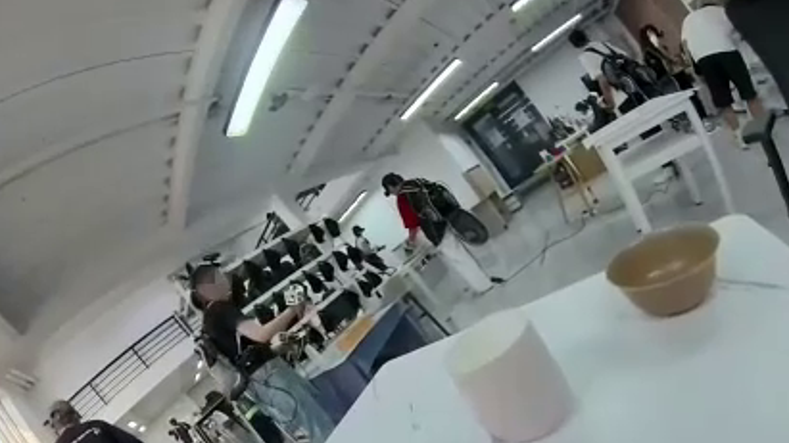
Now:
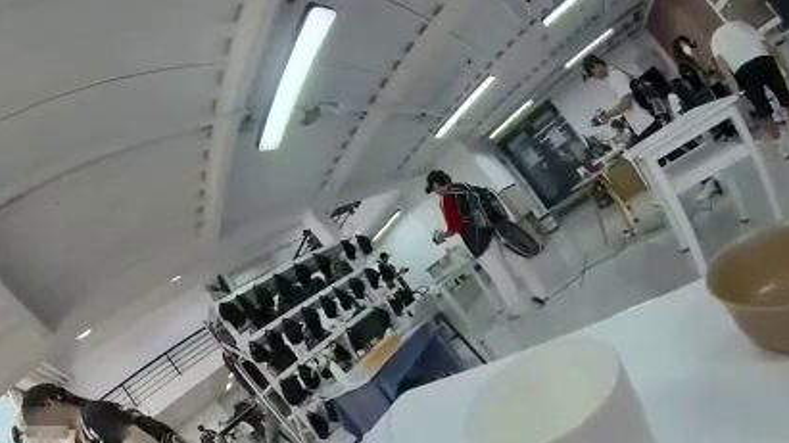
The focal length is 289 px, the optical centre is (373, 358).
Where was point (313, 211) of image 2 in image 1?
[279, 195]
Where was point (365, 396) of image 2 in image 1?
[343, 373]
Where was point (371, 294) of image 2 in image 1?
[340, 276]
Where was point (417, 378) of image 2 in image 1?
[389, 355]
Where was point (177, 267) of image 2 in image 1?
[143, 258]
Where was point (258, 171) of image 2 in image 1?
[224, 157]
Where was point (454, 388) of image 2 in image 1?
[424, 356]
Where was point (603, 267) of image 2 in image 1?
[563, 247]
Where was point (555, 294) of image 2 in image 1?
[517, 272]
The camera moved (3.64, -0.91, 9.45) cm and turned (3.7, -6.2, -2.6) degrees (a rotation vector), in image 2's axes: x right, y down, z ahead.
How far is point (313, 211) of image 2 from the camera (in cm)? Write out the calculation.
Same point in image 1: (279, 195)
Lens distortion: too large to triangulate
Depth ≈ 370.3 cm
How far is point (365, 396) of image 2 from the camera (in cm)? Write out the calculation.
Same point in image 1: (343, 373)
Lens distortion: small
With the camera's turn undone = (343, 373) rotated by (-3.7, 6.2, 2.6) degrees = (373, 391)
Disparity in x = 373 − 365 = 8 px, too small to triangulate
Depth ≈ 169.6 cm
